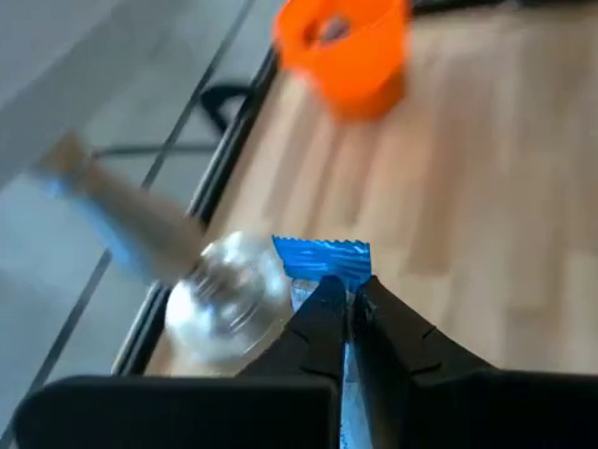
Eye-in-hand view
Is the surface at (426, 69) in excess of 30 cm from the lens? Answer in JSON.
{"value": true}
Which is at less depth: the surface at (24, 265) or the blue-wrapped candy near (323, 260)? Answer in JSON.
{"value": "blue-wrapped candy near (323, 260)"}
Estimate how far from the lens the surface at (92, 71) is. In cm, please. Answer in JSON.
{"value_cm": 11.4}
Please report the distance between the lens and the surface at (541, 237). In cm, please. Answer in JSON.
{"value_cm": 32.6}
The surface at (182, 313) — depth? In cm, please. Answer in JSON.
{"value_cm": 38.3}
